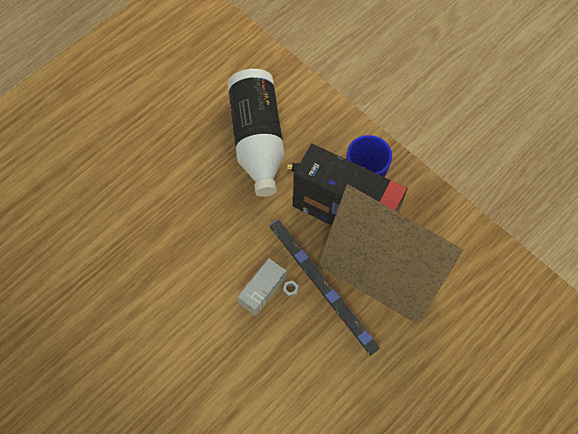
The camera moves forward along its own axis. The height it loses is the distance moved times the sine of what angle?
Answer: about 67°
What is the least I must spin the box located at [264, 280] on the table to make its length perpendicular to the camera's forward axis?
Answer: about 53°
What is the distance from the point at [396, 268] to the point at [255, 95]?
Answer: about 32 cm
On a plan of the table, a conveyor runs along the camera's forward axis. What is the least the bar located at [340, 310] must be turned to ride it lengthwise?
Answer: about 38°
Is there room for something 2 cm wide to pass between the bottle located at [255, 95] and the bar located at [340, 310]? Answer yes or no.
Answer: yes
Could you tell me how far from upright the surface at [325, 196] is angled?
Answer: about 0°
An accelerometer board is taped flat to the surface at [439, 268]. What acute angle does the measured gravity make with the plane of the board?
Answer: about 17°
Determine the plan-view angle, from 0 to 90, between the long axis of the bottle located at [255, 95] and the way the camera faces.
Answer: about 10°
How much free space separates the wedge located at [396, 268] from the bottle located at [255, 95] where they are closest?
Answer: about 10 cm
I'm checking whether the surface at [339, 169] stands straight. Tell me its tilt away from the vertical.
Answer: about 90°
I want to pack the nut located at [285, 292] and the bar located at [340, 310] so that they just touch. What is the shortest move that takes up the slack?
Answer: about 2 cm
